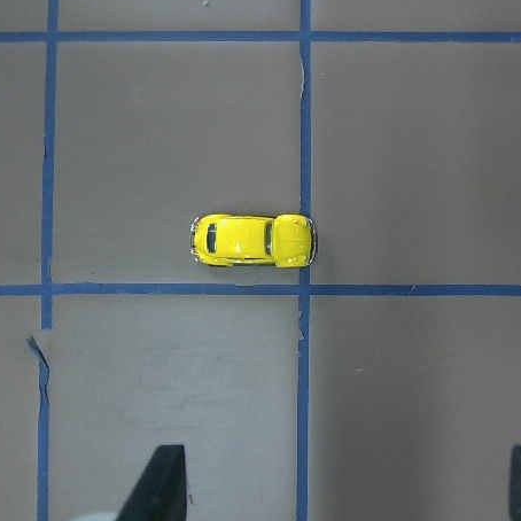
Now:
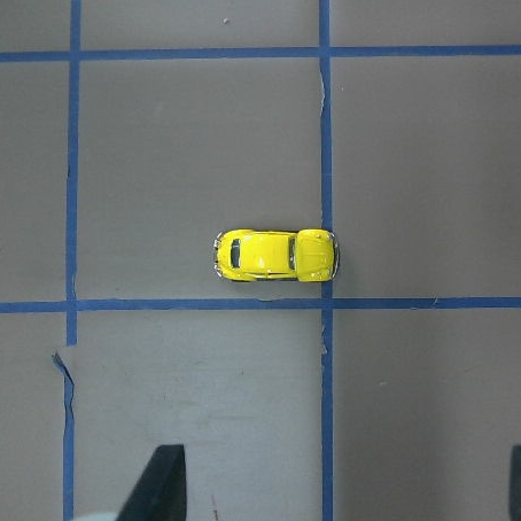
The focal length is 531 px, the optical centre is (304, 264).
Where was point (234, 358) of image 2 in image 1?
[211, 343]
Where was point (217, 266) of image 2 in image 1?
[194, 251]
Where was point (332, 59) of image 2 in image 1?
[312, 43]
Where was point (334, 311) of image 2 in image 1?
[311, 297]
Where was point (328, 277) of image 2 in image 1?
[305, 262]
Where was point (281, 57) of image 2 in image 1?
[261, 41]
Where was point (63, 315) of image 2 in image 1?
[38, 298]
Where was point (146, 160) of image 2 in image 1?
[123, 142]
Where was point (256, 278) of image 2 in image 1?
[233, 263]
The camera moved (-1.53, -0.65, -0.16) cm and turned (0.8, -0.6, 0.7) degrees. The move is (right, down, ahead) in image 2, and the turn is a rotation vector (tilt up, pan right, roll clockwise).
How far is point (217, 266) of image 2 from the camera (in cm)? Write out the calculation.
Match in image 1: (194, 251)
Lens distortion: small
Without the rotation = (194, 251) rotated by (-0.8, 0.6, -0.7) degrees = (200, 260)
Shift in x = 200 - 217 = -17 px
Pixels from centre = 200 - 304 = -104 px
Depth = (focal length · move right - pixels from centre · move ahead) / shift = (531 · (-1.53) - (-104) · (-0.16)) / (-17) = (-812.43 - 16.64) / (-17) = -829.07 / (-17) = 48.8 cm
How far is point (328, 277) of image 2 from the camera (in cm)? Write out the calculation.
Match in image 1: (305, 262)
Lens distortion: small
Without the rotation = (305, 262) rotated by (-0.8, 0.6, -0.7) degrees = (311, 269)
Shift in x = 311 - 328 = -17 px
Pixels from centre = 311 - 304 = 7 px
Depth = (focal length · move right - pixels from centre · move ahead) / shift = (531 · (-1.53) - 7 · (-0.16)) / (-17) = (-812.43 - (-1.12)) / (-17) = -811.31 / (-17) = 47.7 cm
